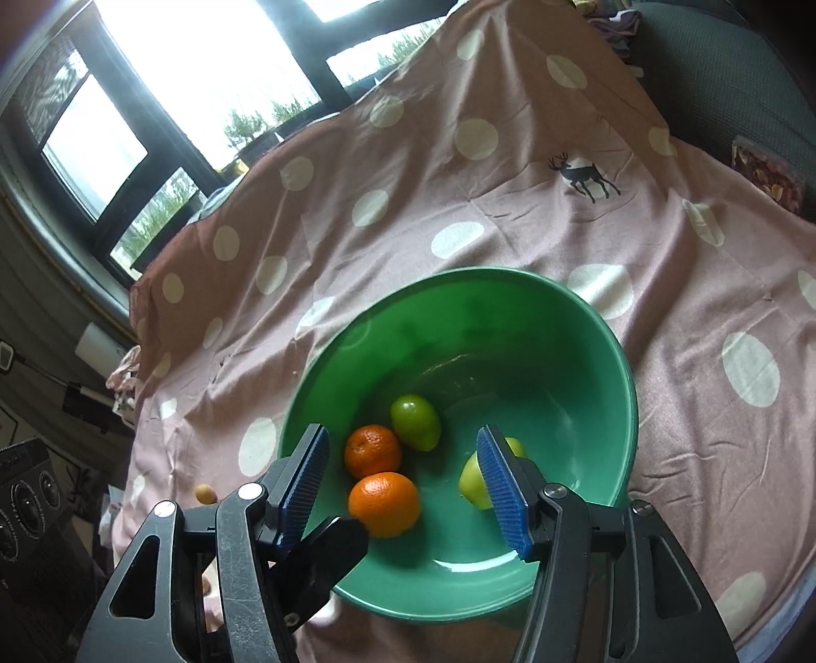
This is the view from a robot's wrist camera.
In the frame, the round green plastic bowl at (602, 337) relative to the larger round orange at (384, 504) is on the right.
To get to the spot where the smaller orange at (373, 450) is, the larger round orange at (384, 504) should go, by the camera's axes, 0.9 centimeters left, 2.5 centimeters up and 3.2 centimeters forward.
The round green plastic bowl at (602, 337), when compared with the dark green oval fruit at (416, 422) in the photo, sits on the right.
With the dark green oval fruit at (416, 422) as reference, camera depth of the round green plastic bowl at (602, 337): closer.
The vertical direction in the picture that takes the smaller orange at (373, 450) to the round green plastic bowl at (602, 337) is up.
